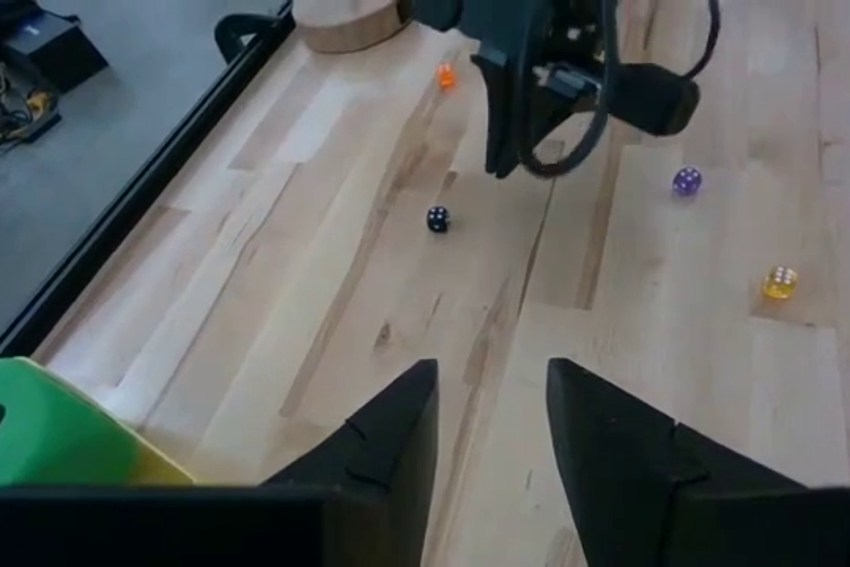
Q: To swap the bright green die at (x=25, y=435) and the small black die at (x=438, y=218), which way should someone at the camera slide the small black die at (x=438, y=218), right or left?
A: left
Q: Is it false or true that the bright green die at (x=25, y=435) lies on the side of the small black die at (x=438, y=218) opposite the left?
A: false
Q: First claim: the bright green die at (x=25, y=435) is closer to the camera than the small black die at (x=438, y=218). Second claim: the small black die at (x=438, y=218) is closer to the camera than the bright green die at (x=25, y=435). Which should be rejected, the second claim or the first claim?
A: the second claim
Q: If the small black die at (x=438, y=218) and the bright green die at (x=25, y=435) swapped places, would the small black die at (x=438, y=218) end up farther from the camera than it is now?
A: no
